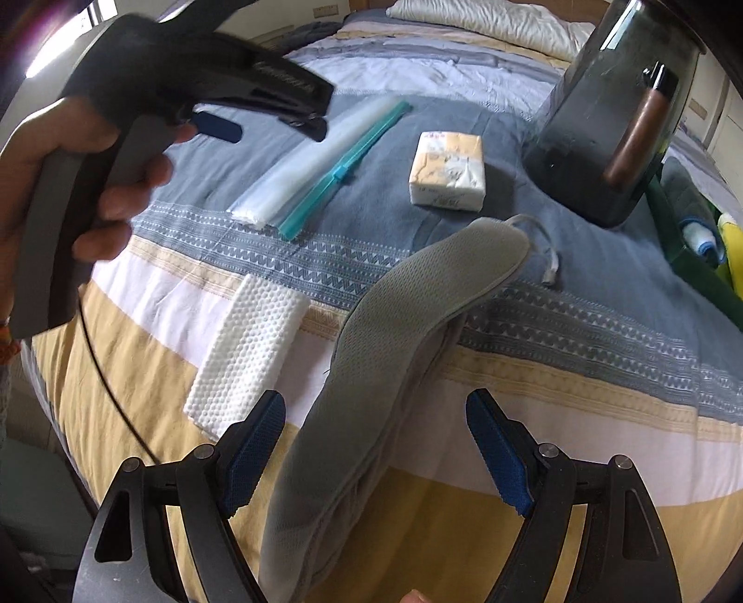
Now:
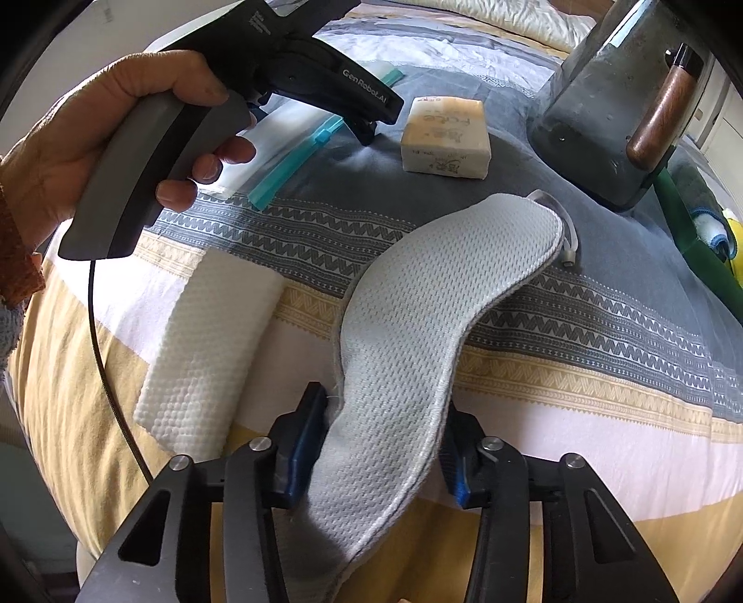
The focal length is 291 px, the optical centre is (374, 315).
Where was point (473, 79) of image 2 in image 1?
[475, 107]
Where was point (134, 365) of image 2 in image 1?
[184, 368]
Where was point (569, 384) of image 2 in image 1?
[548, 382]
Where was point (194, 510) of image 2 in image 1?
on the gripper
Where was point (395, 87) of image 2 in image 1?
[404, 120]
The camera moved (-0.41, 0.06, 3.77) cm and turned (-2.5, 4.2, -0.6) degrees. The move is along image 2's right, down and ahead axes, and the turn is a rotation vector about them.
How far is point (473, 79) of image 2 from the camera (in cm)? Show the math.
Same point in image 1: (475, 107)
Lens distortion: too large to triangulate
Estimated depth ≈ 23.1 cm
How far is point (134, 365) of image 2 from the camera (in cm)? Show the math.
Same point in image 1: (184, 368)
Lens distortion: too large to triangulate
Estimated depth ≈ 13.5 cm
